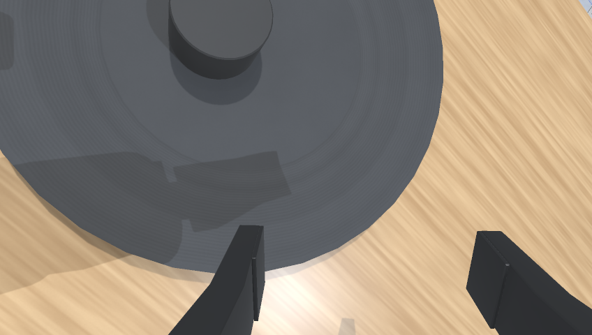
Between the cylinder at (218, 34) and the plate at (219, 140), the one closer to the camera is the cylinder.
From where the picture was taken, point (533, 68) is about 30.5 cm away.
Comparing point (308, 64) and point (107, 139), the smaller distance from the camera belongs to point (107, 139).
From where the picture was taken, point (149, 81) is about 20.1 cm away.
